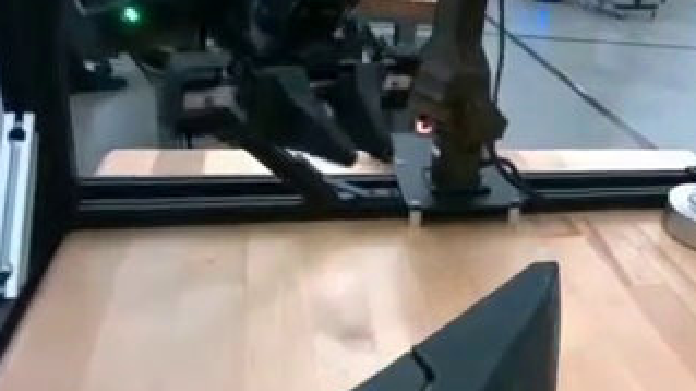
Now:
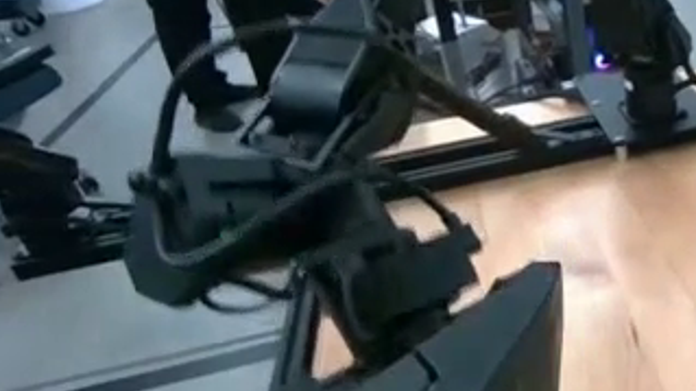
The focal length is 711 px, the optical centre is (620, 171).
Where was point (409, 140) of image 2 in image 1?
[179, 165]
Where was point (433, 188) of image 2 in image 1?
[197, 221]
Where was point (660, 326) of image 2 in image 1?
out of view
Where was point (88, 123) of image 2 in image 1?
out of view
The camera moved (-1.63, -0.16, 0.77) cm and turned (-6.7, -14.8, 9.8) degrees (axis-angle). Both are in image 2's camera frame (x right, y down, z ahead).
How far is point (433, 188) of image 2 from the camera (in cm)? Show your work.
Match in image 1: (197, 221)
Lens distortion: small
With the camera's turn undone = (197, 221) rotated by (6.7, 14.8, -9.8) degrees = (424, 186)
Shift in x = 424 - 433 = -9 px, too small to triangulate
Depth by eye ≈ 74.1 cm
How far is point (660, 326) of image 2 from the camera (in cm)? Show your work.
Match in image 1: out of view, so can't triangulate
Depth by eye ≈ 52.5 cm
